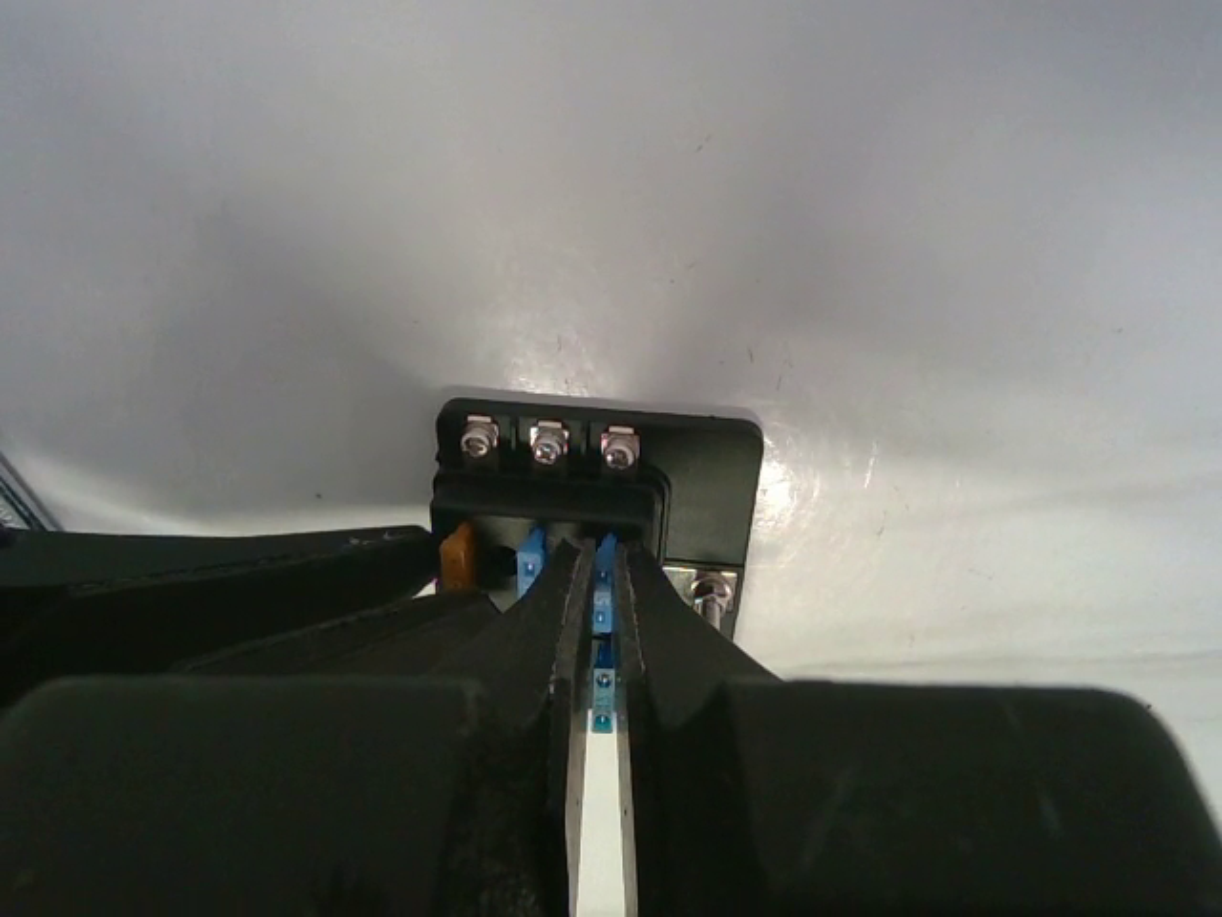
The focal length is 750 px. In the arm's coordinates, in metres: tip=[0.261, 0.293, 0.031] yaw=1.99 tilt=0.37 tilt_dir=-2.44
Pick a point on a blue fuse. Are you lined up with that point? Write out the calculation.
Blue fuse: pixel (527, 553)
Where the gripper would land: (593, 532)
Offset right in the image ~ -0.013 m
Offset up in the image ~ -0.002 m
Image right, in the arm's axes = (cos(yaw), sin(yaw)) = (cos(1.99), sin(1.99)) = (-0.407, 0.913)
Image up, in the arm's axes = (-sin(yaw), cos(yaw)) = (-0.913, -0.407)
Move = offset right * image right + offset up * image up = -0.013 * (-0.407, 0.913) + (-0.002) * (-0.913, -0.407) = (0.007, -0.011) m
New position = tip + move = (0.261, 0.293) + (0.007, -0.011) = (0.268, 0.282) m
Distance to move = sqrt(0.007**2 + (-0.011)**2) = 0.013 m
Lined up (within 0.02 m)? 0.013 < 0.02, so yes
